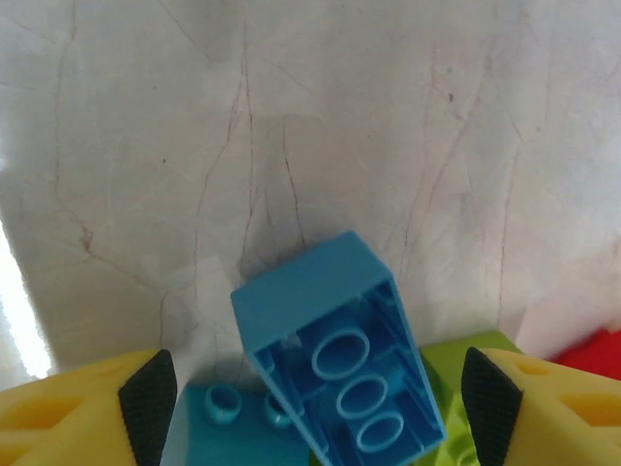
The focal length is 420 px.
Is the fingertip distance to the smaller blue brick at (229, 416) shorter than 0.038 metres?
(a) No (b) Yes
b
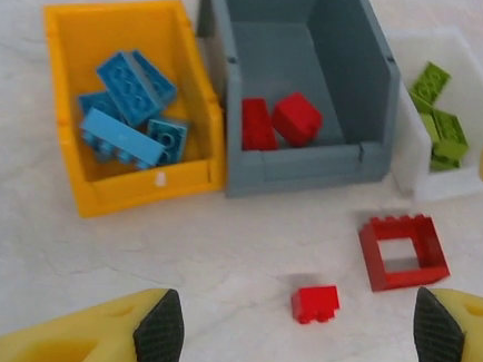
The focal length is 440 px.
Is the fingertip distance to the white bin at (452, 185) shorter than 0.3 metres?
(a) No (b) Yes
a
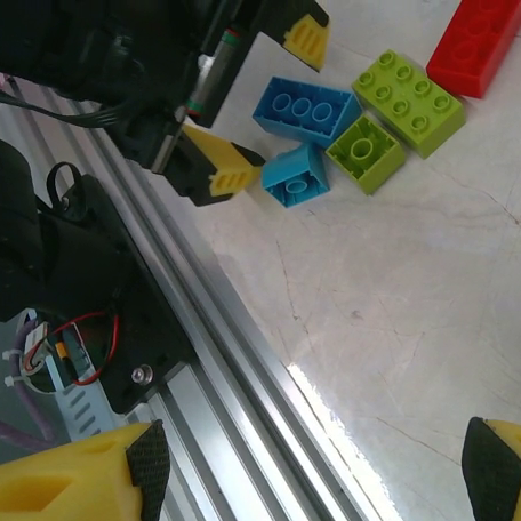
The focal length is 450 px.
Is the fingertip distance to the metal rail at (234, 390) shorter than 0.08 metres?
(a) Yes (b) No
b
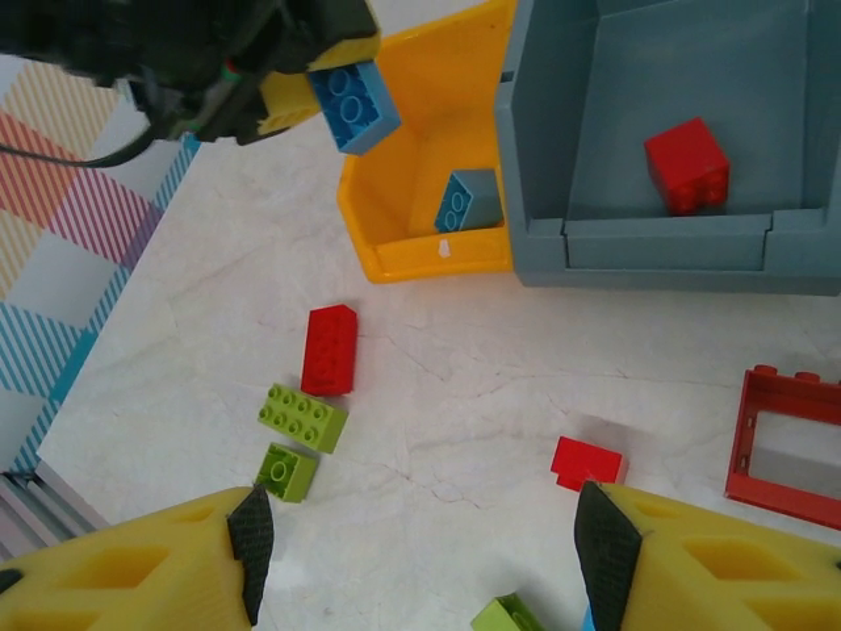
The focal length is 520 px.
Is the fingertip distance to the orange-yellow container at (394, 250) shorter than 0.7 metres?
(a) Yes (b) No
a
